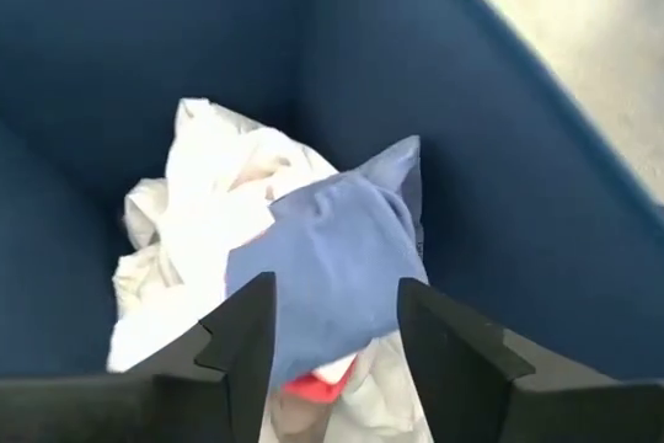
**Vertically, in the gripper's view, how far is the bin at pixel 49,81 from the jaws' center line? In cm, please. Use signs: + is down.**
-5.2

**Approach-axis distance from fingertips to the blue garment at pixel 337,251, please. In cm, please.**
8.1

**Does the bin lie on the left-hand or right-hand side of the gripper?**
left

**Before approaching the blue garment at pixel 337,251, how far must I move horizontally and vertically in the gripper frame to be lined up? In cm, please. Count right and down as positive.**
[0.7, 2.5]

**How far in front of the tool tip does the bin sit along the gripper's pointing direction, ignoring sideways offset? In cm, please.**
17.1

